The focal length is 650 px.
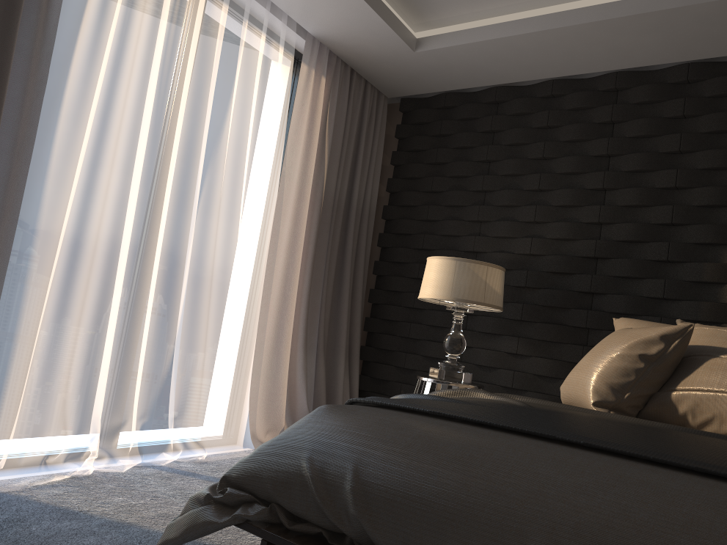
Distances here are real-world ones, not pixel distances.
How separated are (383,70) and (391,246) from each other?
1.18 meters

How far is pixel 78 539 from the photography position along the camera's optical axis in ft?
7.14

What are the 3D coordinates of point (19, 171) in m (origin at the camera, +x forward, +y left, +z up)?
(2.53, 1.26, 0.37)

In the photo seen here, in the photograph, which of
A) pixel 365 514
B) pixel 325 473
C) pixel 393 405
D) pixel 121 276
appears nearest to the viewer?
pixel 365 514

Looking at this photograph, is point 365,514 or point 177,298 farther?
point 177,298

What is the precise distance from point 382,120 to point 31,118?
102 inches

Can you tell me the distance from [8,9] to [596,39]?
2.65 metres

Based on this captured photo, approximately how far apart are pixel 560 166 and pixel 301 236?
5.27 feet

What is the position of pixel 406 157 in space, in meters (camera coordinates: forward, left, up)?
(4.55, -0.31, 0.81)

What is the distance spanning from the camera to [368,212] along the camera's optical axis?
4550 mm

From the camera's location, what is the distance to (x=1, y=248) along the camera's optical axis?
2.49 metres

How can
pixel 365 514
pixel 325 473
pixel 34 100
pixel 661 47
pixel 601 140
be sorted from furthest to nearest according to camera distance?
1. pixel 601 140
2. pixel 661 47
3. pixel 34 100
4. pixel 325 473
5. pixel 365 514

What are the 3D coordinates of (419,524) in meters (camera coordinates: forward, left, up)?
(1.41, -0.12, -0.55)

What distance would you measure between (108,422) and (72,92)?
1441mm

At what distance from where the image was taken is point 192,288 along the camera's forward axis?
134 inches

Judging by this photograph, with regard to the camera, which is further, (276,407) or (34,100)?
(276,407)

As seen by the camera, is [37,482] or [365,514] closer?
[365,514]

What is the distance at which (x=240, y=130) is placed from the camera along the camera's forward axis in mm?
3565

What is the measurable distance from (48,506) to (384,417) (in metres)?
1.45

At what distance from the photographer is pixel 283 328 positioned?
388cm

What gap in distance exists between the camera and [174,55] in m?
3.13

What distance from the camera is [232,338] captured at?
12.1 feet

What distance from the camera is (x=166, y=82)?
3.13 metres
